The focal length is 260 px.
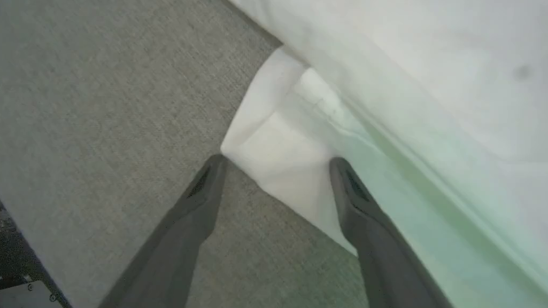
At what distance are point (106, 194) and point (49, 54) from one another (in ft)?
0.195

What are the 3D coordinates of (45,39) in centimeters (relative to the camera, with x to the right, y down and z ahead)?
(-9.0, -4.5, 9.6)

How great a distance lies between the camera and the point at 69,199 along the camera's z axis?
96 mm

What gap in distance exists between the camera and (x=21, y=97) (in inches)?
3.91

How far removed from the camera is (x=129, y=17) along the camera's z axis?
0.100m

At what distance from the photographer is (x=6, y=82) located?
10.0cm

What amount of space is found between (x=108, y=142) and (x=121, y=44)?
0.039 m

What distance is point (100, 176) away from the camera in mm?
97

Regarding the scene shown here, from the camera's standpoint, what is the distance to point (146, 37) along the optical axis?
10.1 centimetres

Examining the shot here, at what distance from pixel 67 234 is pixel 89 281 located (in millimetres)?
19

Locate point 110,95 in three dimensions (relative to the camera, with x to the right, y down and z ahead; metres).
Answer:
(-0.063, -0.023, 0.099)

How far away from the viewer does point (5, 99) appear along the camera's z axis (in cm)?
10.0

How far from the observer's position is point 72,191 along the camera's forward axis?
9.7 cm

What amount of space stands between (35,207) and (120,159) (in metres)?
0.039

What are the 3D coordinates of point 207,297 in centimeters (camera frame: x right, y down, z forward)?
(-2.4, 5.2, 9.7)

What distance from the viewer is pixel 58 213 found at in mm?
97

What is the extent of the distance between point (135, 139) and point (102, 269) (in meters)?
0.050

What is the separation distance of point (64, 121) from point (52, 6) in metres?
0.047
